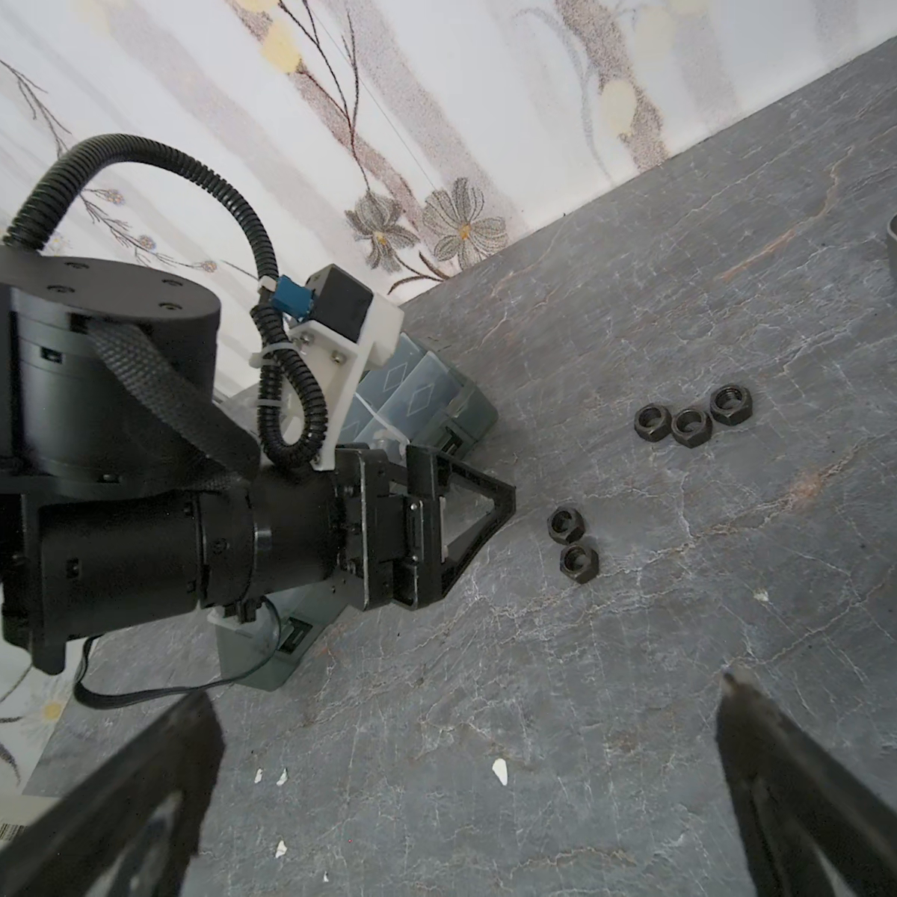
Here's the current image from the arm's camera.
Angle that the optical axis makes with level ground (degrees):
38°
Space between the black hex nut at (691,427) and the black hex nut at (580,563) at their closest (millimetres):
81 millimetres
